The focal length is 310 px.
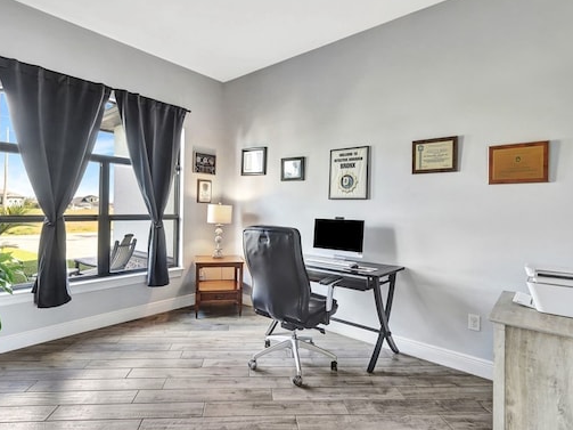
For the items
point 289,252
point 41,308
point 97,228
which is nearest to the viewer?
point 289,252

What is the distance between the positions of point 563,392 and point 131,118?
12.0ft

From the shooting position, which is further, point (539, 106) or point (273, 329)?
point (273, 329)

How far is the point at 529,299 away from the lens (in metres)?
1.76

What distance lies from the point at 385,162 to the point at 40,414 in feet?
9.95

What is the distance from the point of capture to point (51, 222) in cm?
251

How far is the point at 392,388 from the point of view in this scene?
2.25 m

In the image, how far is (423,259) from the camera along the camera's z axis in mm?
2678

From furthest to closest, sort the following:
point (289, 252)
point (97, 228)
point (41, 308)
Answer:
1. point (97, 228)
2. point (41, 308)
3. point (289, 252)

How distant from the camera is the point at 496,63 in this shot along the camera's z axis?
236 centimetres

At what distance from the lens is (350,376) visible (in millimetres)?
2369

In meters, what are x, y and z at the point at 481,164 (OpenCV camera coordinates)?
(1.43, -0.37, 2.42)

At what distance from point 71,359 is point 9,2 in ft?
9.50

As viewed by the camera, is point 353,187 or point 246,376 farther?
point 353,187

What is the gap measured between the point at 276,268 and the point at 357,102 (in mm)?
1832

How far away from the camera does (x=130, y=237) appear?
3315 mm

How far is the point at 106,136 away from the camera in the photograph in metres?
3.03

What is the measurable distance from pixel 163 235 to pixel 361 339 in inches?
89.7

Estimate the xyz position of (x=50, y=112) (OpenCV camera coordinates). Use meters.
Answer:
(-2.01, -0.87, 2.50)

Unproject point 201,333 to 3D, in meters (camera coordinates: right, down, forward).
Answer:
(-0.84, 1.14, 2.99)

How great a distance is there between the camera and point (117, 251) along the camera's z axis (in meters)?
3.20

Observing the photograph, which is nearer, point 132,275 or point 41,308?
point 41,308

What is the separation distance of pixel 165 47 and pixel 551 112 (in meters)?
3.31
